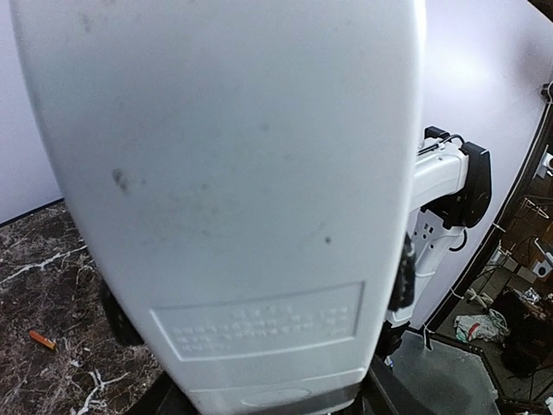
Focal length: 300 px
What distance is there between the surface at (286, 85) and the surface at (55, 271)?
About 55.2 cm

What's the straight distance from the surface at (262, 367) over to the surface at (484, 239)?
About 76.0 cm

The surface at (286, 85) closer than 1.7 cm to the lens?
Nope

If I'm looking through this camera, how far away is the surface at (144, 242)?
About 4.4 cm

